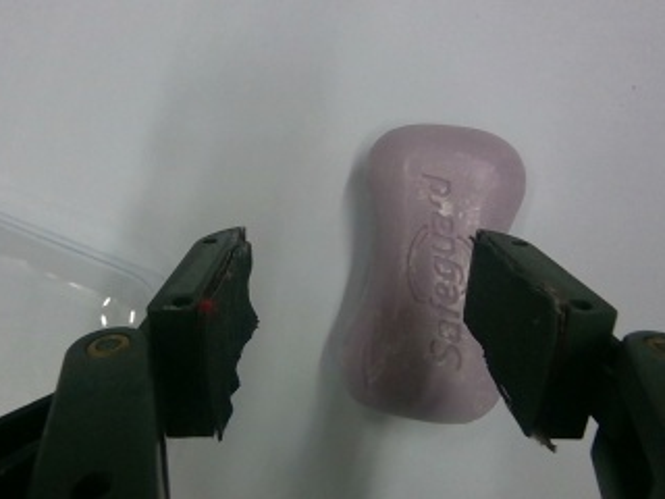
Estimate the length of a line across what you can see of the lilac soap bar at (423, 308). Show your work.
True span ≈ 8.9 cm
Edges: (410, 417), (447, 126)
Span in the image = √((447 − 410)² + (417 − 126)²) = 293 px
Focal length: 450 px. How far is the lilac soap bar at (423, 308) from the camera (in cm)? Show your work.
Distance from the camera = focal length × true span / span in the image = 450 × 8.9 / 293 = 13.7 cm
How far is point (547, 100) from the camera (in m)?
0.163
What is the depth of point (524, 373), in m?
0.078
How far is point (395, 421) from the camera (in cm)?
15.8
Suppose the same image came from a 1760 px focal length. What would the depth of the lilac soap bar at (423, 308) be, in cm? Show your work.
Distance from the camera = focal length × true span / span in the image = 1760 × 8.9 / 293 = 53.5 cm
